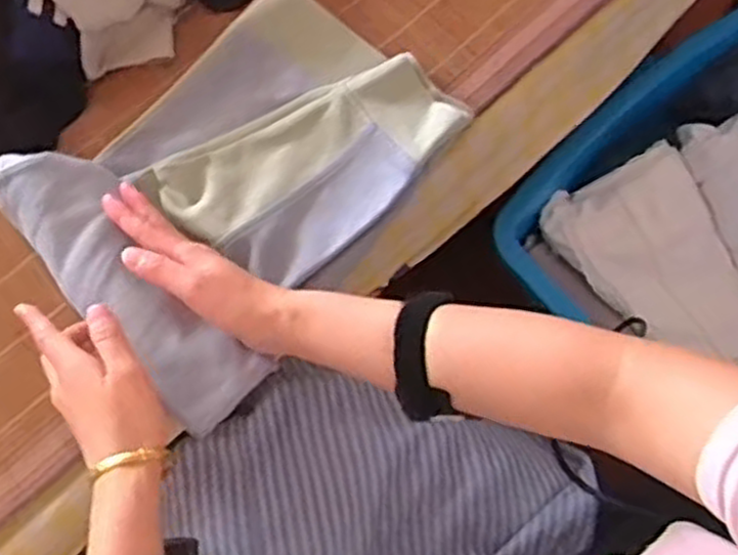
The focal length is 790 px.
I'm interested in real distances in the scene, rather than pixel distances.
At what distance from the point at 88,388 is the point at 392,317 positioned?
7.77 inches

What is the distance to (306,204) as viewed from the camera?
1.992ft

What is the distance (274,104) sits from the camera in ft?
2.11

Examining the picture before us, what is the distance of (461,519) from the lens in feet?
1.92

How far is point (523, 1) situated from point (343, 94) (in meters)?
0.18

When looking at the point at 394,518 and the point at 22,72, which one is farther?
the point at 22,72

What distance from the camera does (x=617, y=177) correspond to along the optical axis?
764 millimetres

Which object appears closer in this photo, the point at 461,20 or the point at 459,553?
the point at 459,553

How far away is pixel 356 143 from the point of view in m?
0.60

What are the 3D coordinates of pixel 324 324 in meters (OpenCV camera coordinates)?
(-0.028, 0.029, 0.505)

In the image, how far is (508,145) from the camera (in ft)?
2.19

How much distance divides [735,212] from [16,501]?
685 mm

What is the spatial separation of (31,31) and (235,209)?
0.781 feet

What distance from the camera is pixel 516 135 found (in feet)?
2.16

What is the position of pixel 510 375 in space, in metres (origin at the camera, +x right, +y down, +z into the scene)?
(0.079, 0.055, 0.447)

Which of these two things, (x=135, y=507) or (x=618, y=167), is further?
(x=618, y=167)

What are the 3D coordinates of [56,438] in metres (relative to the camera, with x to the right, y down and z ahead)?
(-0.222, 0.115, 0.564)

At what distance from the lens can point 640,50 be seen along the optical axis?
0.72 m

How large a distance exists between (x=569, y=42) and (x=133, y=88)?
0.37 metres

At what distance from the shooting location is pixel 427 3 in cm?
66.9

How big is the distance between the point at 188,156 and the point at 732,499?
45.1cm

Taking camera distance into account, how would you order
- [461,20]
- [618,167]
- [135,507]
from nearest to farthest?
[135,507] < [461,20] < [618,167]

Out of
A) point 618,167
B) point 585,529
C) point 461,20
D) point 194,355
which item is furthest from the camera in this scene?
point 618,167
